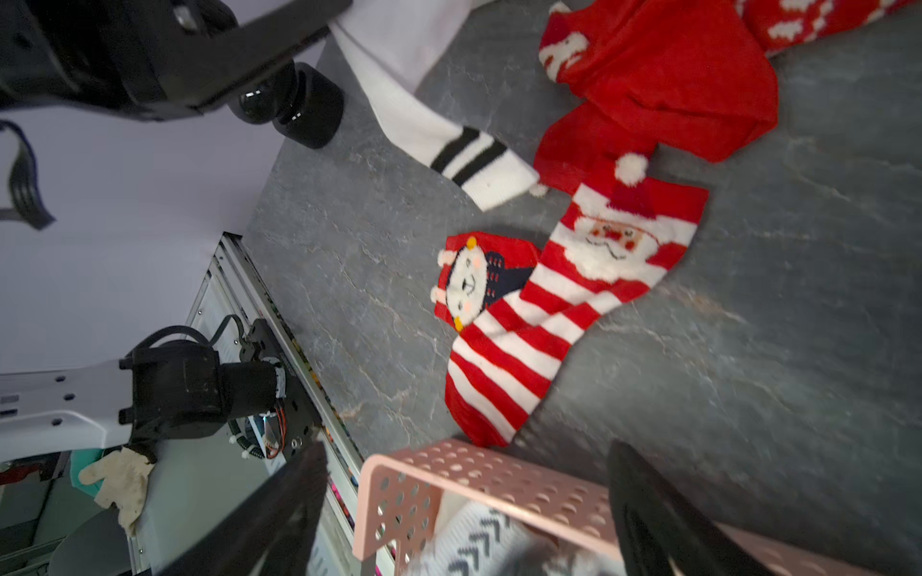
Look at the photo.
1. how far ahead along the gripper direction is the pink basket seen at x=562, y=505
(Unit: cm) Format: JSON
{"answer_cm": 4.5}
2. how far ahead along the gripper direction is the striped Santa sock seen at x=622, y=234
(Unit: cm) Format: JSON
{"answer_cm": 14.8}
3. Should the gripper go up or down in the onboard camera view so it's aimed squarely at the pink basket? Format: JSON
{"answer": "down"}
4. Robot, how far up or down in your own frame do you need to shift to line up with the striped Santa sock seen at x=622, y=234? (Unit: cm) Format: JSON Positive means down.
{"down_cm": -1.5}
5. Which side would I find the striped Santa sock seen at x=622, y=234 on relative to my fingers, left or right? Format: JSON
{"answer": "right"}
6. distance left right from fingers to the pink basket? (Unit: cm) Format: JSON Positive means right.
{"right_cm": 5.3}
